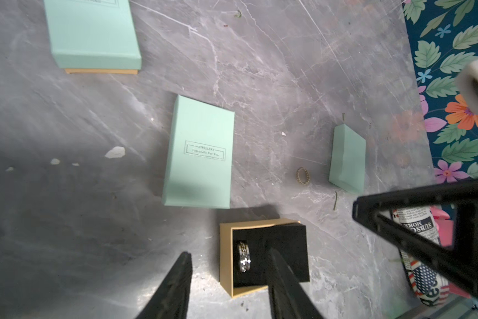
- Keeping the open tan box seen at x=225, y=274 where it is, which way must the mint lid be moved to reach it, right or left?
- Left.
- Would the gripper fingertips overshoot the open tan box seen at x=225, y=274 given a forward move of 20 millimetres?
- No.
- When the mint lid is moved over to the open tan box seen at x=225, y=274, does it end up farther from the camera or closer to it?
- Closer.
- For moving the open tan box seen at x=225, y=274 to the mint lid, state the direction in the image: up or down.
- Up.
